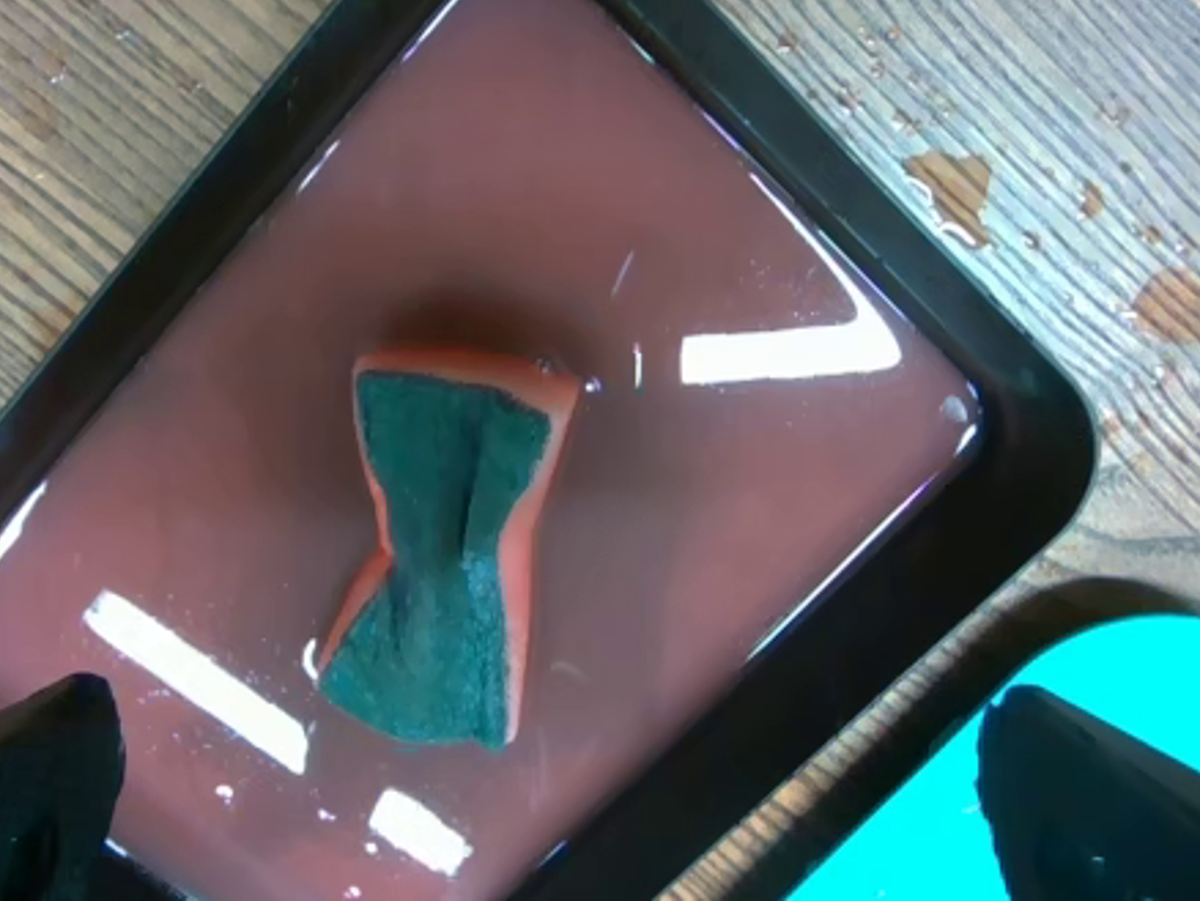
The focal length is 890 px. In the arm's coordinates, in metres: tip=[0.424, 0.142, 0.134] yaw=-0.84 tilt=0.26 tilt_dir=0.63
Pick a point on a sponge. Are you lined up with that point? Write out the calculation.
Sponge: pixel (447, 551)
Spot straight below the gripper: (536, 468)
Gap right in the image ≈ -0.020 m
Gap up in the image ≈ -0.021 m
Image right, in the arm's axes = (cos(yaw), sin(yaw)) = (cos(-0.84), sin(-0.84)) = (0.667, -0.745)
Image up, in the arm's axes = (-sin(yaw), cos(yaw)) = (0.745, 0.667)
Move = gap right × image right + gap up × image up = -0.020 × (0.667, -0.745) + (-0.021) × (0.745, 0.667) = (-0.029, 0.001) m
Target = tip + move = (0.424, 0.142) + (-0.029, 0.001) = (0.395, 0.143) m
Distance to move = √((-0.029)² + 0.001²) = 0.029 m
Lined up (within 0.02 m)? 0.029 ≥ 0.02, so no
